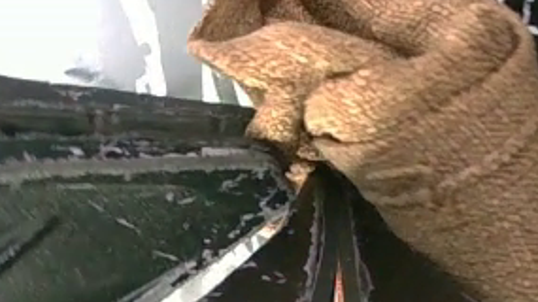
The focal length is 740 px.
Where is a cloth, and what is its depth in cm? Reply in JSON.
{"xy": [386, 70], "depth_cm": 10.1}
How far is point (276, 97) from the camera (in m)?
0.11
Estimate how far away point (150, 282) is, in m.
0.12
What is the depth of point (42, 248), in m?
0.10
